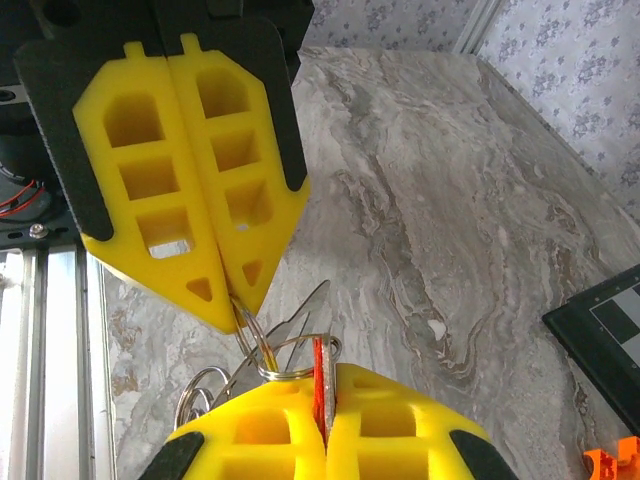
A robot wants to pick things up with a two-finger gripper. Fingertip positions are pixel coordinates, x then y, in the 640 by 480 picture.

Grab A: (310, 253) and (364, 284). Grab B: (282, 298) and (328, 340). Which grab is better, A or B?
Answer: B

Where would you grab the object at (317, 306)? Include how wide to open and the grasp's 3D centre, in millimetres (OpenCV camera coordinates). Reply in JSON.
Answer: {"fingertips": [[283, 289], [342, 324]], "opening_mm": 64, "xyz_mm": [-8, 62, 366]}

